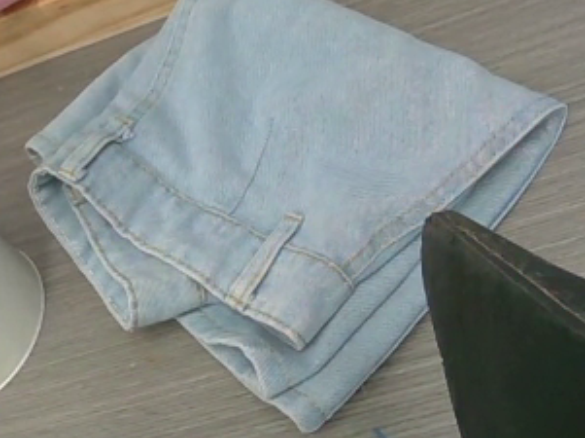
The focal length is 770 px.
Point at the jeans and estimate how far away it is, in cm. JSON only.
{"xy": [240, 183], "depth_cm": 42.9}
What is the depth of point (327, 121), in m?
0.426
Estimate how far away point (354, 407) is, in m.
0.356
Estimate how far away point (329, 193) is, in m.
0.399
